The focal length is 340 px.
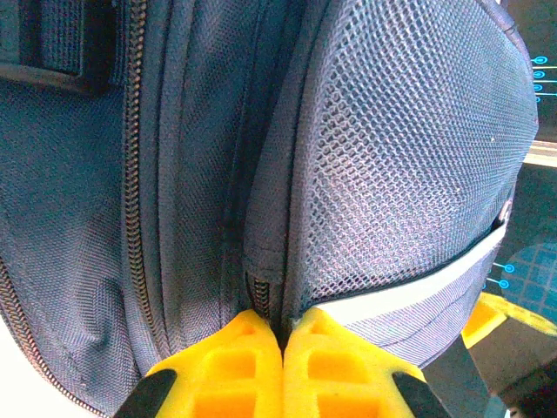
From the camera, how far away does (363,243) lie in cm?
9.6

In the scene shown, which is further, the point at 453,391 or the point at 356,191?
the point at 453,391

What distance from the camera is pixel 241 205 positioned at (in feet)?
0.33

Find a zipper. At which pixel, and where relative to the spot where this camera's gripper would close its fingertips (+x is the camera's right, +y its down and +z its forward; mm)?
(132, 173), offset (-40, -43, -3)

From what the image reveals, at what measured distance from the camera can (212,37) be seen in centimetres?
8.2

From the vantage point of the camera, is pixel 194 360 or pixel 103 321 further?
pixel 103 321

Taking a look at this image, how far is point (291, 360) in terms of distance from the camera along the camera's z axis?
66 mm

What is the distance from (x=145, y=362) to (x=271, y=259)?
0.226 feet

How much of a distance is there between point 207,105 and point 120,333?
0.09 m

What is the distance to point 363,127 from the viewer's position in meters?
0.08

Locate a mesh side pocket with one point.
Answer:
[409,158]

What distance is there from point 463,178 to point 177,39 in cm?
10.0

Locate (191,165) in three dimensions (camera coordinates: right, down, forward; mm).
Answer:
(-23, -12, 91)

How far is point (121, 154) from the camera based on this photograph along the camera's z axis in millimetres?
95

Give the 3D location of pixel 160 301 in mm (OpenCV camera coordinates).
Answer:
(-36, 29, 104)

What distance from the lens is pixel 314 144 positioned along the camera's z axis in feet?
0.26

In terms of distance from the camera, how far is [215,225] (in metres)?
0.10

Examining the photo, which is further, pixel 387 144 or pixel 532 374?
pixel 532 374

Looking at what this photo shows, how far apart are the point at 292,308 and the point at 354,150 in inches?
1.70
